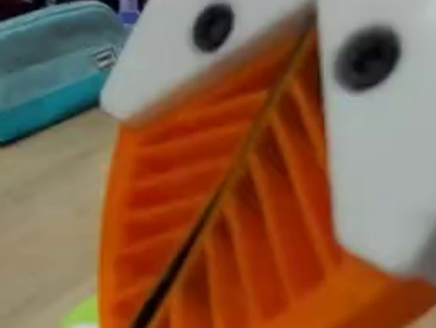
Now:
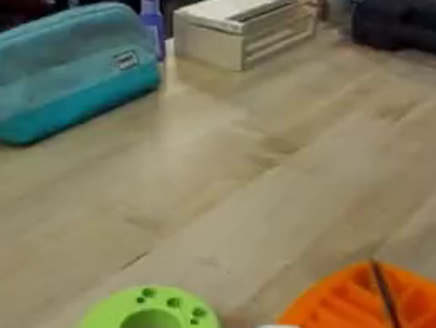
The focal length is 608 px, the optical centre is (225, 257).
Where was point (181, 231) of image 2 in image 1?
hidden
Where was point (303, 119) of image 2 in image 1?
hidden
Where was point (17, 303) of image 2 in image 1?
out of view
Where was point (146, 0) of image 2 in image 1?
out of view
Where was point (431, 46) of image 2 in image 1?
hidden
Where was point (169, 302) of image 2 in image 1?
hidden
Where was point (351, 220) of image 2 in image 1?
hidden
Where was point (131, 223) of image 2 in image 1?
hidden
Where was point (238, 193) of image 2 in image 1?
hidden
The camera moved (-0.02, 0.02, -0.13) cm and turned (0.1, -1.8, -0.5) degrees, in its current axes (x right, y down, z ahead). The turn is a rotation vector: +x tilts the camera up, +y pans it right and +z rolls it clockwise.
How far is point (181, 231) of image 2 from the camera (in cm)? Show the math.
Same point in image 1: hidden, so can't triangulate
Estimated depth ≈ 49.8 cm
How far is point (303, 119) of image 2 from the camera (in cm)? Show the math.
Same point in image 1: hidden, so can't triangulate
Estimated depth ≈ 67.4 cm
